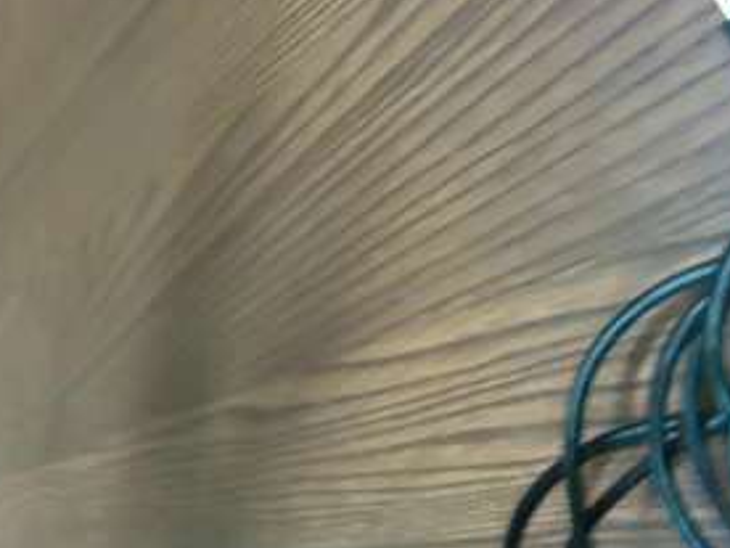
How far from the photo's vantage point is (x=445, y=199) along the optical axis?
11.77 inches

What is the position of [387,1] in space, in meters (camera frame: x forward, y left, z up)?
(0.318, -0.007, 0.098)

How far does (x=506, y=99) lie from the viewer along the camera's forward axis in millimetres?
282

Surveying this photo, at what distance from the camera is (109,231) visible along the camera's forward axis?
472 millimetres

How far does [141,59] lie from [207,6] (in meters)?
0.064

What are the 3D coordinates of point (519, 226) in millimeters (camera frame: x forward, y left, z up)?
(277, -47, 14)

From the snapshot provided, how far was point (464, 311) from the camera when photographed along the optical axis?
293 mm

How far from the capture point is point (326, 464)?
33.9cm

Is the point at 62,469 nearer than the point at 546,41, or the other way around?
the point at 546,41

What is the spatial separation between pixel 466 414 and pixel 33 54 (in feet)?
1.343

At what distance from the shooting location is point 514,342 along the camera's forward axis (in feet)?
0.911

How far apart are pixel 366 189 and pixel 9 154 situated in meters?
0.362

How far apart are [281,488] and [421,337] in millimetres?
104

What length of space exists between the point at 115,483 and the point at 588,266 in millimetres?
316

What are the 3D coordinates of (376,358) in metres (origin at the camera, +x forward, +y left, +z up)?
(0.321, -0.003, -0.032)

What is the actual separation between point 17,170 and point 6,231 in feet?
0.148

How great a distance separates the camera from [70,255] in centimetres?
51.0

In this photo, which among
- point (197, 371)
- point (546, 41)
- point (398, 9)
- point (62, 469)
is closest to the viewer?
point (546, 41)

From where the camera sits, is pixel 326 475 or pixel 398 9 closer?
pixel 398 9

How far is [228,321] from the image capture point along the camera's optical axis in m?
0.388

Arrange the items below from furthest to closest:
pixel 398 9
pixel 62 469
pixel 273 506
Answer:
pixel 62 469 → pixel 273 506 → pixel 398 9

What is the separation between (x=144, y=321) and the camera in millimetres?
445

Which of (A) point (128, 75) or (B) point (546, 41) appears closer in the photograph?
(B) point (546, 41)
